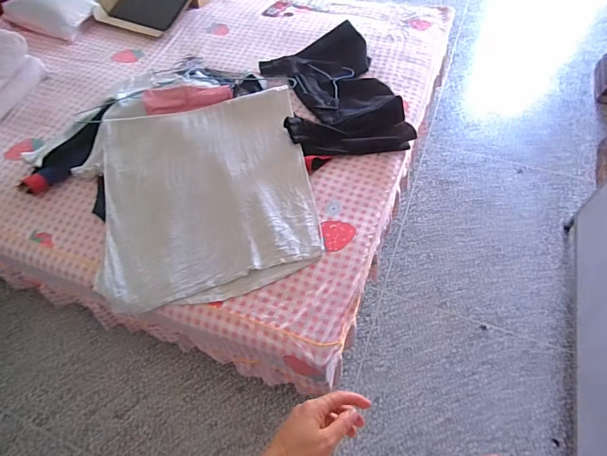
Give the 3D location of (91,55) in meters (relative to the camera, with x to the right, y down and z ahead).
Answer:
(-0.951, -0.772, 1.785)

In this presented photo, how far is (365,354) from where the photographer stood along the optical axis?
149.4 cm

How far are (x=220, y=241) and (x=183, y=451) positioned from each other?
762 mm

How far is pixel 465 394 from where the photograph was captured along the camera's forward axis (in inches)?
54.95

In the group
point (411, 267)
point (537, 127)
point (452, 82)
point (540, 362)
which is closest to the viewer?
point (540, 362)

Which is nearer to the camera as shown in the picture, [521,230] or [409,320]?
[409,320]

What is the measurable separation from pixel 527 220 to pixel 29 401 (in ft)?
7.127

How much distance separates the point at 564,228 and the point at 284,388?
4.546 ft

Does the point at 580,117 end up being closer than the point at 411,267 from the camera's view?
No

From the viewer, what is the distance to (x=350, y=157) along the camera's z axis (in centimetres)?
134.7

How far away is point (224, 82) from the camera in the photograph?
4.881ft

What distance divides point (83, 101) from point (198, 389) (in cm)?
123.9

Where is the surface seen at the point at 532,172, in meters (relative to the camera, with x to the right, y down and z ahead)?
(1.125, -0.275, 1.961)

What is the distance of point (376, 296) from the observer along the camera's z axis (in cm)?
161.9

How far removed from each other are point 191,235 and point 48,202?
22.28 inches

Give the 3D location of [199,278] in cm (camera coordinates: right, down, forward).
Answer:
(-30.0, 14.5, 114.5)

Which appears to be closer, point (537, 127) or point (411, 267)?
point (411, 267)

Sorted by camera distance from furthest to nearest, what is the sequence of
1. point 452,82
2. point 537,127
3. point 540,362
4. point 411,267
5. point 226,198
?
point 452,82
point 537,127
point 411,267
point 540,362
point 226,198

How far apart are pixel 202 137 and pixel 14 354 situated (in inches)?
46.64

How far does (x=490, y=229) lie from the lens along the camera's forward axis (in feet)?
5.827

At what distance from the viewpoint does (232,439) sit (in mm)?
1371

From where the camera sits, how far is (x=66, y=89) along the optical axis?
1643 mm

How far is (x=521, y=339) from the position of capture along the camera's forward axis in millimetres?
1498
